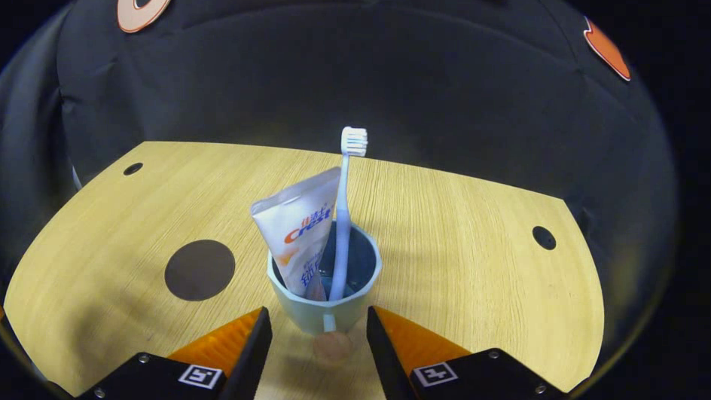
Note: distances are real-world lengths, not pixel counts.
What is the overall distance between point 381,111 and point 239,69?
0.231 metres

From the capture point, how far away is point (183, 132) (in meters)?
0.412

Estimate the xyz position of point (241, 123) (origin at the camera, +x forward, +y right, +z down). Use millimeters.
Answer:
(382, -199, -159)

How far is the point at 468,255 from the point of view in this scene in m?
0.265

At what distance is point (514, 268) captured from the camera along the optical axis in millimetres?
251

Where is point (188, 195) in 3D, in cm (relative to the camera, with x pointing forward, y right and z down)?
(30.7, -25.3, -1.0)

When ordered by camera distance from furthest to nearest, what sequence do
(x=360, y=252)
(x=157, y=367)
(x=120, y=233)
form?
(x=120, y=233) → (x=360, y=252) → (x=157, y=367)

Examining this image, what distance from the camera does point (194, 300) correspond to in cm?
18.6

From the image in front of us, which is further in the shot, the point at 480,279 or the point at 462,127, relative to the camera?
the point at 462,127

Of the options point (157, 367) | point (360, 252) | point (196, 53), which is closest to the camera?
point (157, 367)

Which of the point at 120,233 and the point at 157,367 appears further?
the point at 120,233

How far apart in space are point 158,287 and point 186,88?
0.389 m

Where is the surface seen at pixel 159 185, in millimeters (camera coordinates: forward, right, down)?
(319, -337, -33)

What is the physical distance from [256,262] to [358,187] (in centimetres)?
18.3

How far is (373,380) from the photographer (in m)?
0.151

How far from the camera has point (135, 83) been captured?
302 millimetres

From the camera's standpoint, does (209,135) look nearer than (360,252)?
No

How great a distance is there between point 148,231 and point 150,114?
355mm

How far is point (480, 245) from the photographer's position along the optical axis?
0.278 m

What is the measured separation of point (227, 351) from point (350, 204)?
0.256 metres

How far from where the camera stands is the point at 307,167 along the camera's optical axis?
1.243ft

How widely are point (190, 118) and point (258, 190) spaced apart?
259 mm

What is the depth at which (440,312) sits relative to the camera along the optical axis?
0.208 meters
